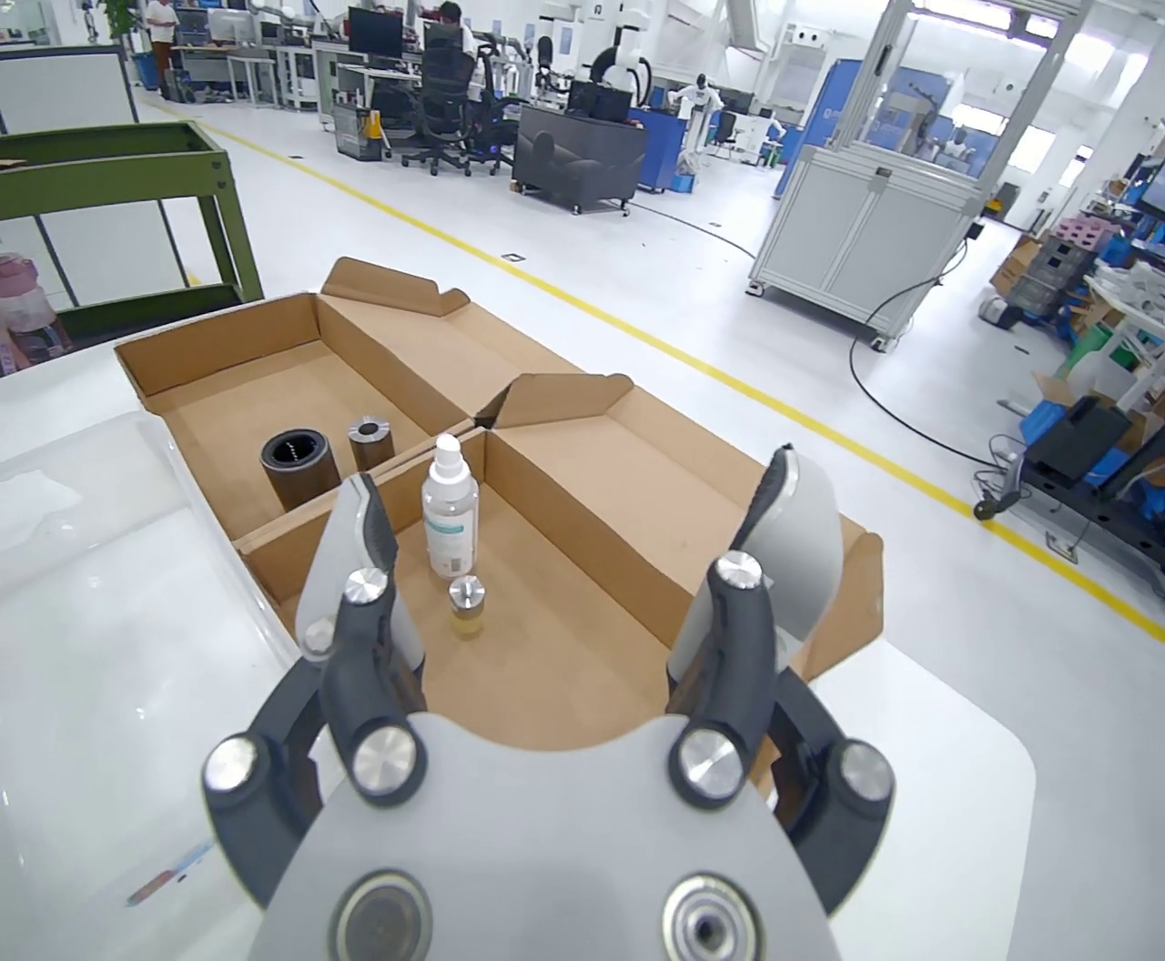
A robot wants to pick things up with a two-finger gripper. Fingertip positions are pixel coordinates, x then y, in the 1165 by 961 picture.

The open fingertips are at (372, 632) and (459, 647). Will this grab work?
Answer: No

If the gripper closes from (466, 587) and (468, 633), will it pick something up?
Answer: No

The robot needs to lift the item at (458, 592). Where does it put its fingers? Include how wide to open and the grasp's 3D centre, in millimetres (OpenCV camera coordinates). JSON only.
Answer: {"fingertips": [[441, 607], [492, 612]], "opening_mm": 38, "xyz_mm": [-76, 112, 330]}

